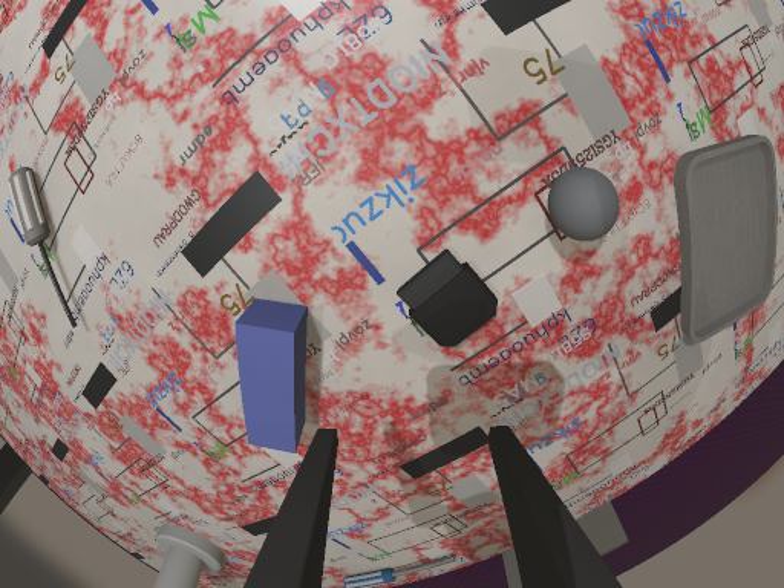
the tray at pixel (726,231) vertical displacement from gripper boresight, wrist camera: Up by 76 mm.
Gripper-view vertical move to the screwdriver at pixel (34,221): Up.
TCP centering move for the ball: Right by 72 mm, up by 83 mm.
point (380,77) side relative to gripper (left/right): Left.
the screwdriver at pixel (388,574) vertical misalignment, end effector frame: Down by 289 mm.
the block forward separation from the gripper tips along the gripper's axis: 47 mm.
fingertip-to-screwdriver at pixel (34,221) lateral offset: Left by 246 mm.
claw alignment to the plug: Right by 20 mm, up by 31 mm.
